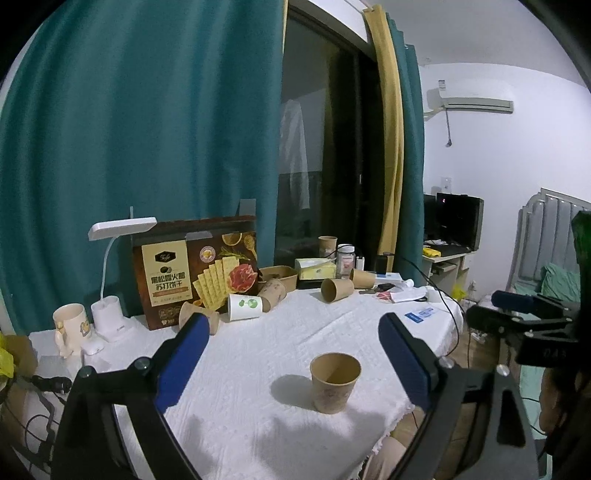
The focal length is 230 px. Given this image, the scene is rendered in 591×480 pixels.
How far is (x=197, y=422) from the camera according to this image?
0.803ft

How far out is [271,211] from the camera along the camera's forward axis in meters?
0.714

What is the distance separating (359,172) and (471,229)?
111.8 centimetres

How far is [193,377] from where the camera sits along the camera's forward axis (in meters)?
0.341

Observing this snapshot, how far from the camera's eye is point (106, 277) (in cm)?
45.9

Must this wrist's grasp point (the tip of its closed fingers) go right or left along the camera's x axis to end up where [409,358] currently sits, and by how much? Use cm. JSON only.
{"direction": "right", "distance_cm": 4.9}

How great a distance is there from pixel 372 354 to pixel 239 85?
79.3cm

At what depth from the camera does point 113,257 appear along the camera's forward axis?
1.537 ft

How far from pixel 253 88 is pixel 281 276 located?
0.636 m

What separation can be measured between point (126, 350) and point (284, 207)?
1424 millimetres

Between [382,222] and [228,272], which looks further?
[382,222]

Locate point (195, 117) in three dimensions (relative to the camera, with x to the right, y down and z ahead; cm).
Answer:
(-27.4, -38.1, 52.0)

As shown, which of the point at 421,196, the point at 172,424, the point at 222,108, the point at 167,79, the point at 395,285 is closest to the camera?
the point at 172,424

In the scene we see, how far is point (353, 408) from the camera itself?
28.8 cm

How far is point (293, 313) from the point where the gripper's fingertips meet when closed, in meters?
0.490

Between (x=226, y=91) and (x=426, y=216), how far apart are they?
1.656 metres

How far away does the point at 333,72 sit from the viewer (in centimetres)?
123.3

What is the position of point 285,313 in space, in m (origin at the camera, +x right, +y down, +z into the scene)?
(-0.019, 0.166, 0.602)

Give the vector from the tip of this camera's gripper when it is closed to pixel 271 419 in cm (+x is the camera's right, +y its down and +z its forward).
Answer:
(-3.1, 21.5, 14.0)

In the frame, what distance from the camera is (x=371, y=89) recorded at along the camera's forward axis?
43.70 inches

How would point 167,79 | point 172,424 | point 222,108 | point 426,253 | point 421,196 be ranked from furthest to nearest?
point 426,253 → point 421,196 → point 222,108 → point 167,79 → point 172,424

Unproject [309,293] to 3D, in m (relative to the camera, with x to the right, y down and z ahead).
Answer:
(0.055, 0.133, 0.723)

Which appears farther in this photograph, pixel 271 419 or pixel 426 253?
pixel 426 253

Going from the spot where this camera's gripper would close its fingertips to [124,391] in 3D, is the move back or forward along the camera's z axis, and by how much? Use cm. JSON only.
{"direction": "back", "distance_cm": 7.8}

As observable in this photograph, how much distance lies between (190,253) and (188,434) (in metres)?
0.392

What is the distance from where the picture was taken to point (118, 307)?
436 millimetres

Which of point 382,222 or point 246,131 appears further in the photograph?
point 382,222
